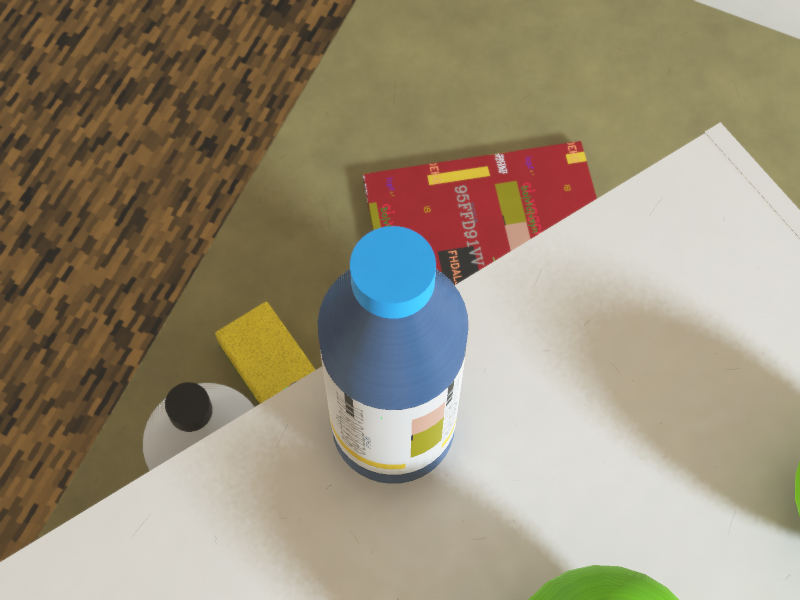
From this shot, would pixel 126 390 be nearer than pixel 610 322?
No

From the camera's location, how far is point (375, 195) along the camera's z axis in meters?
1.244

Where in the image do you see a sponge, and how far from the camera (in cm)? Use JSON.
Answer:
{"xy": [263, 352], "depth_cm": 115.9}

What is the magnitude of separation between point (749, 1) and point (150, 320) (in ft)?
3.409

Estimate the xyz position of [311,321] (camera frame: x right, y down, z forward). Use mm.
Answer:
(-85, 21, 1205)

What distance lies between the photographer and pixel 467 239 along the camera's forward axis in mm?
1224

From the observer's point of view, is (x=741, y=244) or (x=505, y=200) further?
(x=505, y=200)

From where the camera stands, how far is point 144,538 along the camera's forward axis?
0.571 metres

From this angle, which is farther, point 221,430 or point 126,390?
point 126,390

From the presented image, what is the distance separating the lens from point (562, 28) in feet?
4.424

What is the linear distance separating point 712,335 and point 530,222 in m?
0.626

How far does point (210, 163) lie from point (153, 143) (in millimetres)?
104

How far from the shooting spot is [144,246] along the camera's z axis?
78.80 inches

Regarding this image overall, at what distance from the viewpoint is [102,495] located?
44.64 inches

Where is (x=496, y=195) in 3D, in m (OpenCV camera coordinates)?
(0.096, -0.104, 1.244)

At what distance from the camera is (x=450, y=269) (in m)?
1.210

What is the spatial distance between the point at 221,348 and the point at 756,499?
0.696 meters

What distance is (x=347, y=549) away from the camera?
0.569 metres
